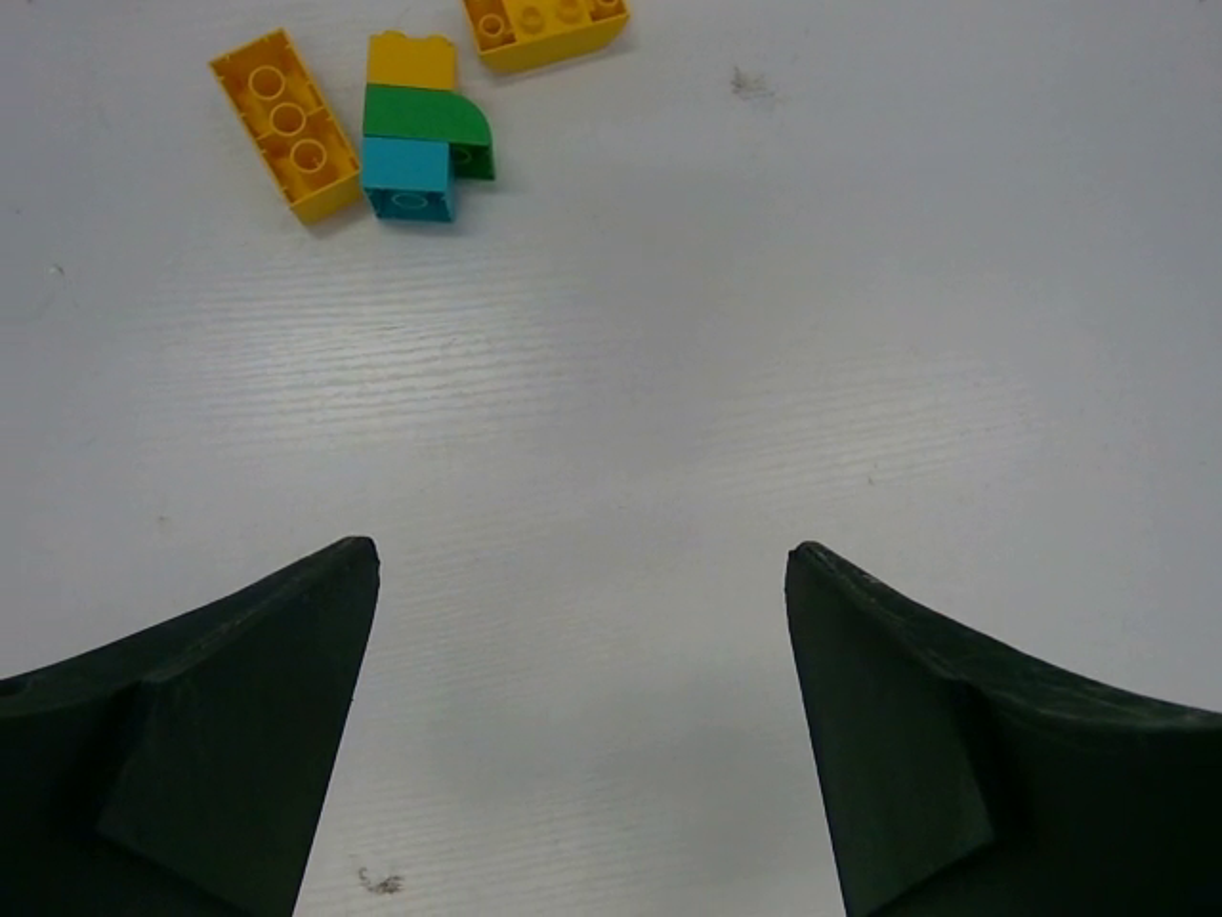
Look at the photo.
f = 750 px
Planning a pinch grasp on the orange lego at (298, 138): how wide is it, in inches? About 1.2 in.
What depth would a depth sensor at the camera report for the orange lego at (298, 138), in inches? About 10.9 in.
What size is the orange lego at (298, 138) along its longest edge, in inches? About 2.6 in.
